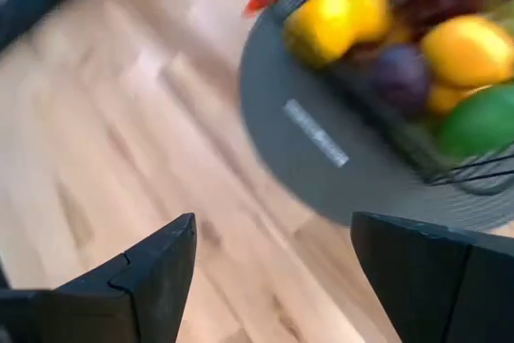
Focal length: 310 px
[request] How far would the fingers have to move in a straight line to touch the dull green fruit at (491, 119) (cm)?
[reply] Around 22.5 centimetres
